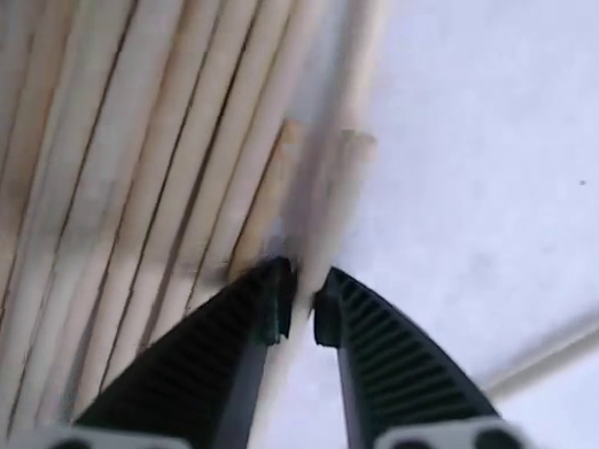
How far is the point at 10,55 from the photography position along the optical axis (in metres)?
0.10

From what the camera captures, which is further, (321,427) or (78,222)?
(321,427)

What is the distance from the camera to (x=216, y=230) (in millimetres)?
114

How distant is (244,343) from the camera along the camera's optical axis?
0.10 meters

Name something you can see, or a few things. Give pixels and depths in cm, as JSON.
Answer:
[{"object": "outer chopstick", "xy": [336, 190], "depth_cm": 10.6}]

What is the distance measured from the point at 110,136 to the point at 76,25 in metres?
0.02

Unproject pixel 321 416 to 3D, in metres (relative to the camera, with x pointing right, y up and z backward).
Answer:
(0.006, -0.054, -0.146)

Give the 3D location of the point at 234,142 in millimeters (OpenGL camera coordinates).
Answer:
(-13, 16, -103)

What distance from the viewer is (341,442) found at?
5.98 inches

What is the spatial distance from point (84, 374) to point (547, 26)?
13.4 cm

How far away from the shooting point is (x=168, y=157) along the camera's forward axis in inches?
4.14

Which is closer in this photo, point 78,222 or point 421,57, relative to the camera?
point 421,57

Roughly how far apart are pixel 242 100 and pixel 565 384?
0.11m

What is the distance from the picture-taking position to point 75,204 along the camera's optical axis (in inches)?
4.36

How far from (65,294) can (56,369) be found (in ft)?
0.09

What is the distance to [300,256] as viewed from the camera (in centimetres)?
11.8

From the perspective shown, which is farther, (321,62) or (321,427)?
(321,427)

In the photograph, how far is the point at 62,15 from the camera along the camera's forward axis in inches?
3.58
